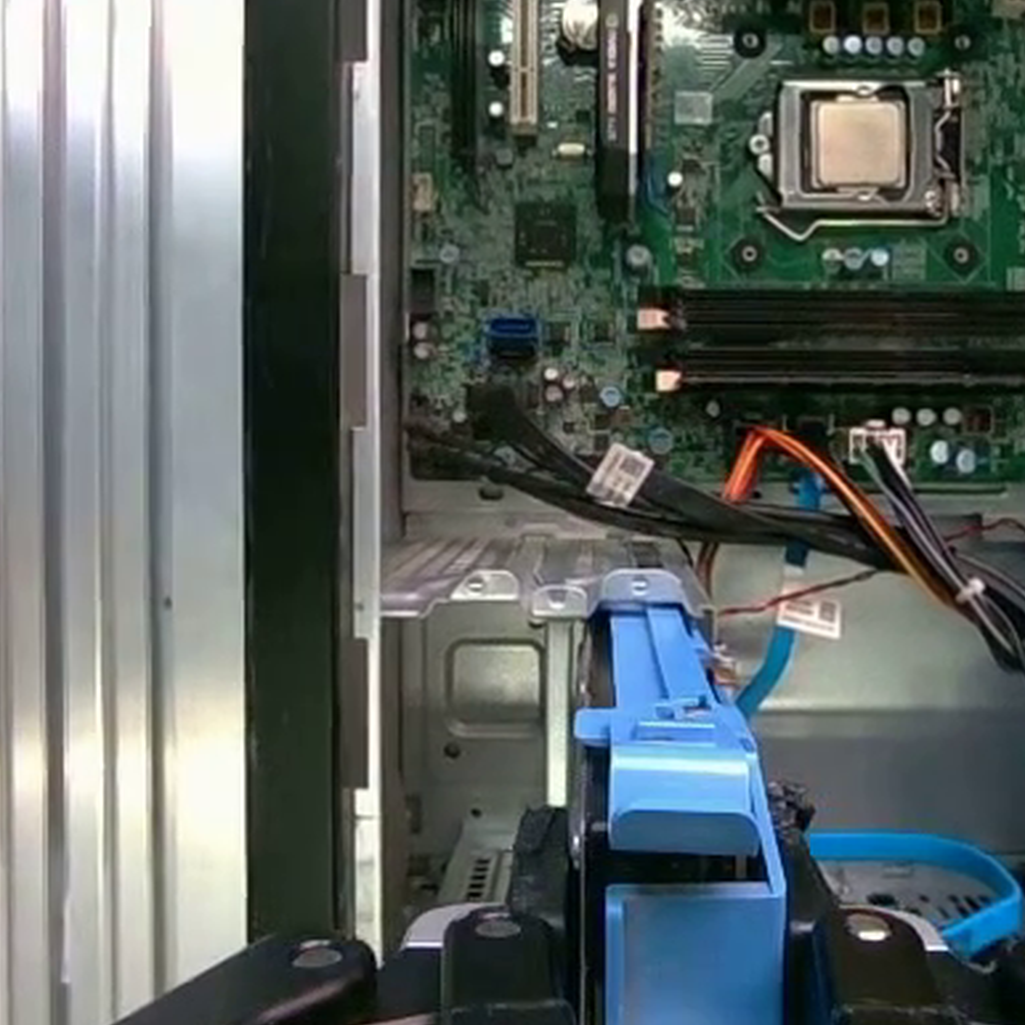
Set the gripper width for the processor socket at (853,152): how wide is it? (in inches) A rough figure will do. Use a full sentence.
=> The physical width of the processor socket at (853,152) comes out to 3 inches.
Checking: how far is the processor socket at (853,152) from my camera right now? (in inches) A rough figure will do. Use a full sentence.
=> From the lens, the processor socket at (853,152) is about 14 inches away.
